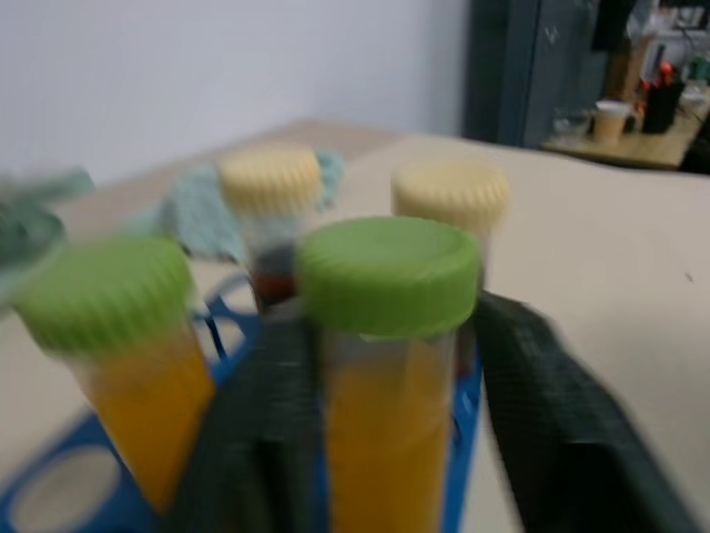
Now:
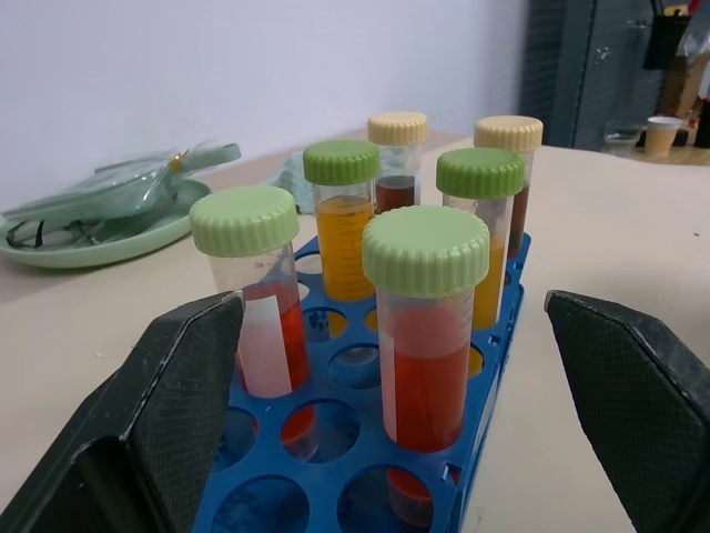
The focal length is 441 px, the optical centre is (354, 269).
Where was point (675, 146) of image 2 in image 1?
[623, 132]
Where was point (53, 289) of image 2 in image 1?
out of view
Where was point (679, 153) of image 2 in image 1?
[627, 141]
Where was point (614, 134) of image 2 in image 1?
[562, 121]
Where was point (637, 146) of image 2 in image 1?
[586, 133]
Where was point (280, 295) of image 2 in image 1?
moved
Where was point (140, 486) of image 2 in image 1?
on the gripper
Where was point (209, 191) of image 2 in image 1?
[63, 229]
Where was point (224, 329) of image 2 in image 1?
on the gripper
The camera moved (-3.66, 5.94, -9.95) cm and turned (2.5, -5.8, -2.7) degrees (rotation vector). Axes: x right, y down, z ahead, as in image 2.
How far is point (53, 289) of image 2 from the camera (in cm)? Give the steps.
In image 1: out of view, so can't triangulate
Estimated depth ≈ 34.5 cm
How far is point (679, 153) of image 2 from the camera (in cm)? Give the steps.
In image 1: (627, 141)
Lens distortion: too large to triangulate
Estimated depth ≈ 113.9 cm
